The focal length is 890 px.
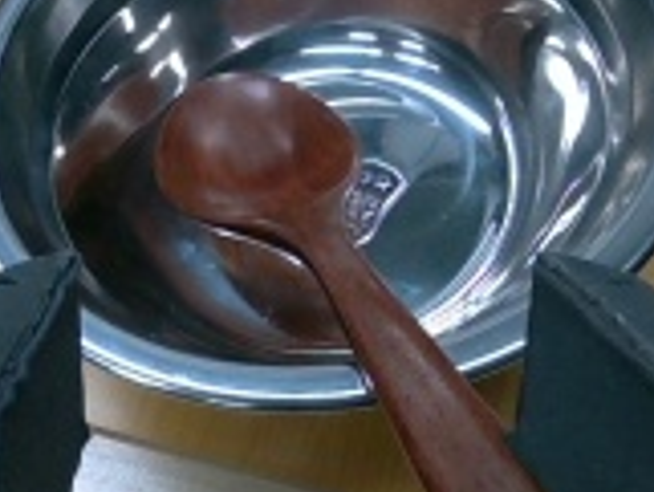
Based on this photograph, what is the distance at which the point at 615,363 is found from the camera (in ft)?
0.28

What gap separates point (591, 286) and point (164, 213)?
113 mm

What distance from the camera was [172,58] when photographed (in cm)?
20.3

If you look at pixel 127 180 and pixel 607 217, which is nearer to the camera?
pixel 607 217

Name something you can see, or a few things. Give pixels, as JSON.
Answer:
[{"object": "brown wooden spoon", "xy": [327, 241]}]

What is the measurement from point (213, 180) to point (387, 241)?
40mm

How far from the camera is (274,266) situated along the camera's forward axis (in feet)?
0.59

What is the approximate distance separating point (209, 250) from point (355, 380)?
0.08m

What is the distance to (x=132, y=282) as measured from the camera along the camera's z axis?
173 millimetres

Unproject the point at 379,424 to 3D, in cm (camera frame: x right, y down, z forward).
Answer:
(1.0, 3.5, 17.3)

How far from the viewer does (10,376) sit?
0.07m

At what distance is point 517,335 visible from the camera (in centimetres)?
12.1

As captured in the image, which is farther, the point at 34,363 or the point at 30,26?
the point at 30,26

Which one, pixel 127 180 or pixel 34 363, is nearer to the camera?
pixel 34 363

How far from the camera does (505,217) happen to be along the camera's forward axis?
188 mm

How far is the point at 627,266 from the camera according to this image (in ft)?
0.45

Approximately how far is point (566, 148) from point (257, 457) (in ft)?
0.28

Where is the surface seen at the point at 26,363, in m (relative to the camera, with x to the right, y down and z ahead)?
(-0.027, 0.011, 0.078)
